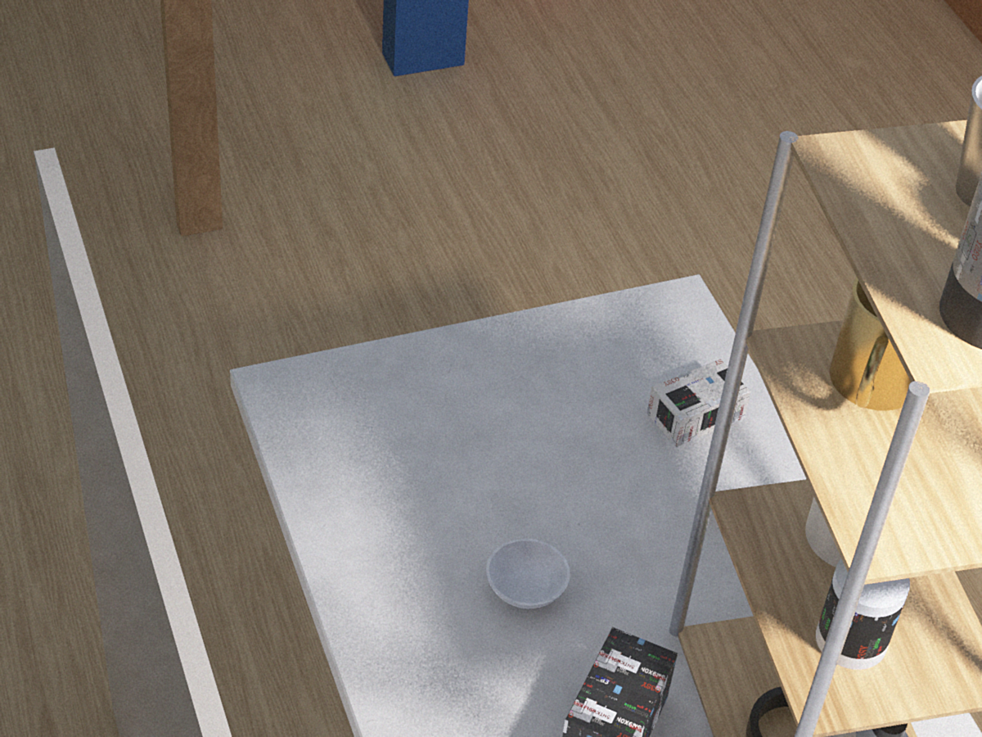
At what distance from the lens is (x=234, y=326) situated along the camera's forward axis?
118.66 inches

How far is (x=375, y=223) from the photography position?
3.21 metres

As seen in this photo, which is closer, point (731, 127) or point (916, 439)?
point (916, 439)

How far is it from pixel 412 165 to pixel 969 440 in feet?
6.34

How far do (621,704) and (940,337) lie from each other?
23.03 inches

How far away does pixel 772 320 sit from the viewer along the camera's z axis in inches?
122.26

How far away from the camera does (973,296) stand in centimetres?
126.1

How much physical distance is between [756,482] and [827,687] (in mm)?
558

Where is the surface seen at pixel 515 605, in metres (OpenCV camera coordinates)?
(0.025, 0.237, 1.873)

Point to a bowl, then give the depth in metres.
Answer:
(528, 572), 1.924 metres

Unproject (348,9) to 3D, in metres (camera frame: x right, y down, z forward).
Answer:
(-0.278, -0.698, 3.637)

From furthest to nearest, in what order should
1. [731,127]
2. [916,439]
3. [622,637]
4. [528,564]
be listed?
[731,127] → [528,564] → [622,637] → [916,439]

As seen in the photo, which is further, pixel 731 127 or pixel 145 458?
pixel 731 127

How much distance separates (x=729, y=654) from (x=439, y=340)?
1.718ft

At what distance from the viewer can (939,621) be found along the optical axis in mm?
1648

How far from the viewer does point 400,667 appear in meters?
1.84

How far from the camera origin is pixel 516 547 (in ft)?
6.31

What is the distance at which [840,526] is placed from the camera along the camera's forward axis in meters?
1.44
